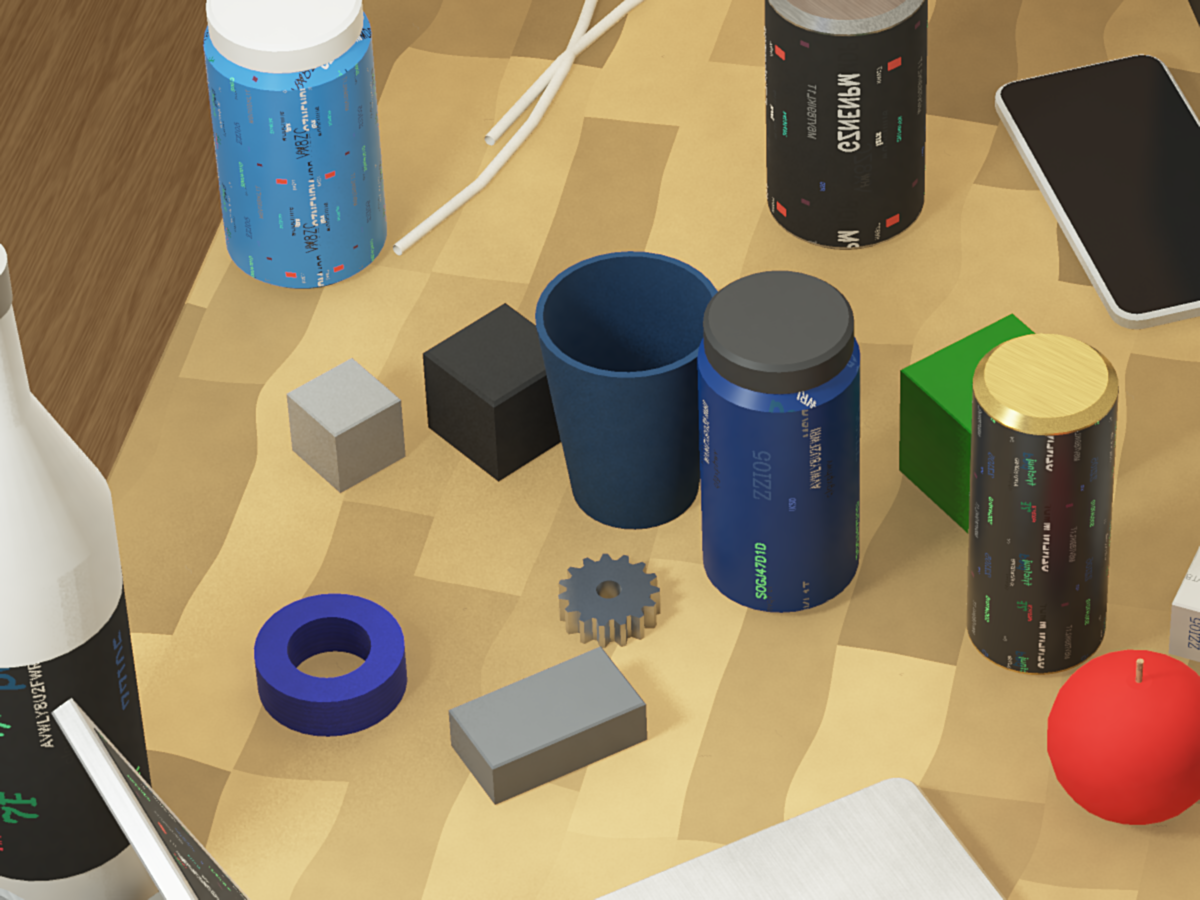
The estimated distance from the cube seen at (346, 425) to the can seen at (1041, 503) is 1.0 feet.
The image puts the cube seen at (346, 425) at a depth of 6.4 feet.
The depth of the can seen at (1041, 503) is 6.0 feet.
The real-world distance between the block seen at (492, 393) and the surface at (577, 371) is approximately 0.2 feet.
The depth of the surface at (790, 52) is 6.6 feet.
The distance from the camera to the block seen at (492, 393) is 6.4 feet.
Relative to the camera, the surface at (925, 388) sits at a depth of 6.3 feet.
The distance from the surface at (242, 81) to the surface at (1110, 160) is 1.2 feet.
